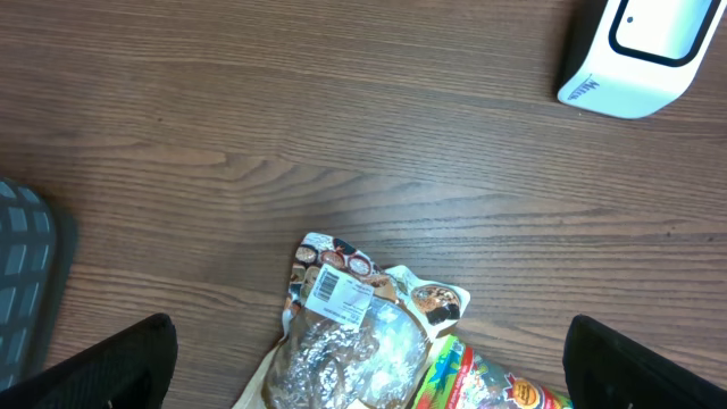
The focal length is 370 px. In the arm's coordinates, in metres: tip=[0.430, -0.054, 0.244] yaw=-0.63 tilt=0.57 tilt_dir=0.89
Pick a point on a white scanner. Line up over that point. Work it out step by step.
White scanner: at (636, 57)
Going straight down, the gripper lands at: (356, 273)
Gap right in the picture ≈ 0.225 m
Gap up in the picture ≈ 0.177 m
Picture right, in the arm's axes = (cos(yaw), sin(yaw)) = (cos(-0.63), sin(-0.63)) = (0.808, -0.589)
Picture up, in the arm's axes = (-sin(yaw), cos(yaw)) = (0.589, 0.808)
Move = gap right × picture right + gap up × picture up = 0.225 × (0.808, -0.589) + 0.177 × (0.589, 0.808) = (0.286, 0.010) m
Target = tip + move = (0.430, -0.054) + (0.286, 0.010) = (0.716, -0.044) m
Length of the move = √(0.286² + 0.010²) = 0.286 m
Lined up before moving (within 0.02 m)? 0.286 ≥ 0.02, so no
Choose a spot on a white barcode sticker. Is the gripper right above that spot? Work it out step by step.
White barcode sticker: at (342, 292)
Going straight down, the gripper lands at: (356, 273)
Gap right in the picture ≈ -0.012 m
Gap up in the picture ≈ -0.015 m
Picture right, in the arm's axes = (cos(yaw), sin(yaw)) = (cos(-0.63), sin(-0.63)) = (0.808, -0.589)
Picture up, in the arm's axes = (-sin(yaw), cos(yaw)) = (0.589, 0.808)
Move = gap right × picture right + gap up × picture up = -0.012 × (0.808, -0.589) + (-0.015) × (0.589, 0.808) = (-0.019, -0.005) m
Target = tip + move = (0.430, -0.054) + (-0.019, -0.005) = (0.411, -0.059) m
Length of the move = √((-0.019)² + (-0.005)²) = 0.01965 m
Lined up (within 0.02 m)? 0.01965 < 0.02, so yes
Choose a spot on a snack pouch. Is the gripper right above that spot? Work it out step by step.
Snack pouch: at (375, 348)
Going straight down, the gripper lands at: (356, 273)
Gap right in the picture ≈ 0.015 m
Gap up in the picture ≈ -0.060 m
Picture right, in the arm's axes = (cos(yaw), sin(yaw)) = (cos(-0.63), sin(-0.63)) = (0.808, -0.589)
Picture up, in the arm's axes = (-sin(yaw), cos(yaw)) = (0.589, 0.808)
Move = gap right × picture right + gap up × picture up = 0.015 × (0.808, -0.589) + (-0.060) × (0.589, 0.808) = (-0.023, -0.057) m
Target = tip + move = (0.430, -0.054) + (-0.023, -0.057) = (0.407, -0.111) m
Length of the move = √((-0.023)² + (-0.057)²) = 0.061 m
Lined up (within 0.02 m)? 0.061 ≥ 0.02, so no
